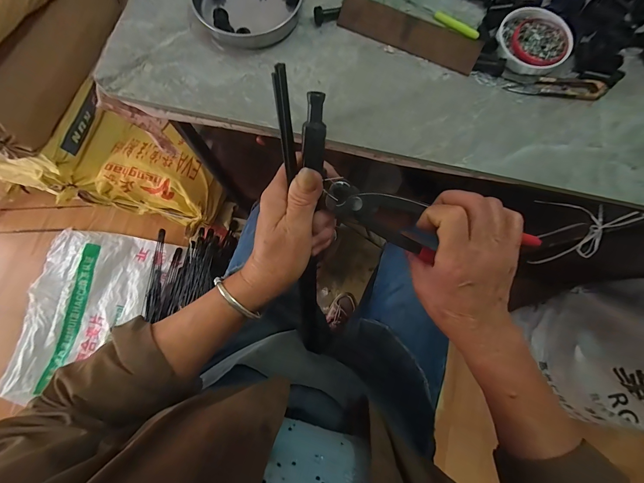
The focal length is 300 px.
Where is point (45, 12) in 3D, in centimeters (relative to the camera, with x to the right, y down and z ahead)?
(-76.7, -63.6, 84.2)

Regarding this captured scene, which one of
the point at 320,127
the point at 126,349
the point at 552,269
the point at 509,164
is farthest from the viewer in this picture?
the point at 552,269

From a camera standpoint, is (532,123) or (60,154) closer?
(532,123)

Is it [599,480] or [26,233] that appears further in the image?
[26,233]

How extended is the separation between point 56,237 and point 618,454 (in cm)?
227.3

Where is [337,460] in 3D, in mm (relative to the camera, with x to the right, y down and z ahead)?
(13, 174, 241)

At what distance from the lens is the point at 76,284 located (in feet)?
3.604

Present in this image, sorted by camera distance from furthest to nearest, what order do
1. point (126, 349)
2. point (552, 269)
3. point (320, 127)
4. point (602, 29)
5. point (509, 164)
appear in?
point (552, 269)
point (602, 29)
point (509, 164)
point (126, 349)
point (320, 127)

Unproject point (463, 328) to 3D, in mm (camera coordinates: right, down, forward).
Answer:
(118, 73, 253)

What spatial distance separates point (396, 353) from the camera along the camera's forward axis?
472mm

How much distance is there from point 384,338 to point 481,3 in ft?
1.640

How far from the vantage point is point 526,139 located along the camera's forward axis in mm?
368

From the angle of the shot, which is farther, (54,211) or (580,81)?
(54,211)

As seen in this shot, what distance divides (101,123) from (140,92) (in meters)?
0.885

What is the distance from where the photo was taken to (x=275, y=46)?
1.296 ft

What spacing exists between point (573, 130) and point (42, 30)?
4.136 ft

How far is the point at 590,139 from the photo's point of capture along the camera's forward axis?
14.64 inches

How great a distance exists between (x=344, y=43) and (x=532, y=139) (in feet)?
0.869

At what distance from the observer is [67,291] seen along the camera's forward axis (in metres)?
1.105

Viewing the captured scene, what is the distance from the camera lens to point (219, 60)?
1.291 ft

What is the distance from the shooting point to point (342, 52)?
39.5 centimetres

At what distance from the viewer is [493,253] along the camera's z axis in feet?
0.778

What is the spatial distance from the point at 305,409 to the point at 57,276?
4.014 feet
